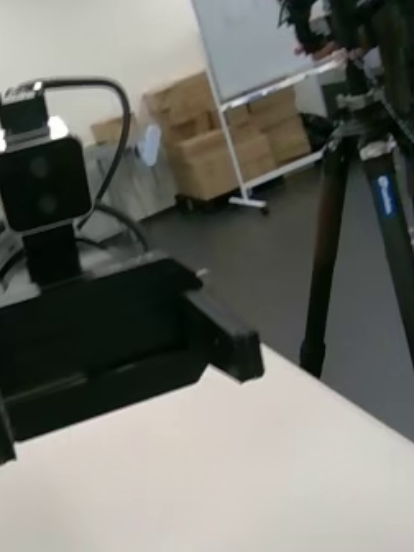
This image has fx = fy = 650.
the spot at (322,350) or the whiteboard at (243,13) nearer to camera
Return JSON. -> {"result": "spot at (322,350)"}
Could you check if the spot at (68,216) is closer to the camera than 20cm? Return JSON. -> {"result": false}
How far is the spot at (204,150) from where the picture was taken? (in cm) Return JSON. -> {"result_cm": 480.7}
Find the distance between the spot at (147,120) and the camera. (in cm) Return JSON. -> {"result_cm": 487.7}
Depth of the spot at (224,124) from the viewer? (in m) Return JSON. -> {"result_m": 4.764}
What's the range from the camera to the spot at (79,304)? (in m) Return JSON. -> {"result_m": 0.286}
